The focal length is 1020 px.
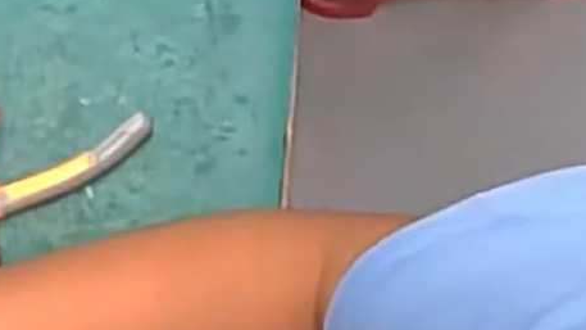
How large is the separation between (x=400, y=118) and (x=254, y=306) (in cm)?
83.3

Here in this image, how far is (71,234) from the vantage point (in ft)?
1.53

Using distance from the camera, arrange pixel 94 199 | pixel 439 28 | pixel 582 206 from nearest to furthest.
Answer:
pixel 582 206 → pixel 94 199 → pixel 439 28

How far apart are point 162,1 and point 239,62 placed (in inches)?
1.87

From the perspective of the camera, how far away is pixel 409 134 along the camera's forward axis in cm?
122.0

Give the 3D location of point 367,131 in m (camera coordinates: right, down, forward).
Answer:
(0.083, -0.038, 1.197)

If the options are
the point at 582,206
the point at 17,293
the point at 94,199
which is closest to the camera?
the point at 582,206

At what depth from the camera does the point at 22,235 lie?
0.46 metres

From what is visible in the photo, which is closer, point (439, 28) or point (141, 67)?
point (141, 67)

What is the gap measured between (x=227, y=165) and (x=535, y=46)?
85.6 cm

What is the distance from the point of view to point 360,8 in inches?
47.55

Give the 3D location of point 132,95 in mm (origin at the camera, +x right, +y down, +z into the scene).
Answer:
(-76, -33, 480)

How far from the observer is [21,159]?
0.47 meters

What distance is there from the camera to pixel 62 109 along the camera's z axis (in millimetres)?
474

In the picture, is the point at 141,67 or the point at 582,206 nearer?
the point at 582,206

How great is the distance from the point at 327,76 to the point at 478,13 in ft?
0.68

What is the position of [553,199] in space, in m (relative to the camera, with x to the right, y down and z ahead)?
(0.086, 0.011, 0.363)

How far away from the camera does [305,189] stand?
1158 mm

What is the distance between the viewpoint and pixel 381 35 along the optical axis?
3.948 feet

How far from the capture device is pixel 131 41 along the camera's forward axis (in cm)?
48.4

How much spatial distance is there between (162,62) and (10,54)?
73 mm

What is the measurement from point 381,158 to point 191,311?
820 mm
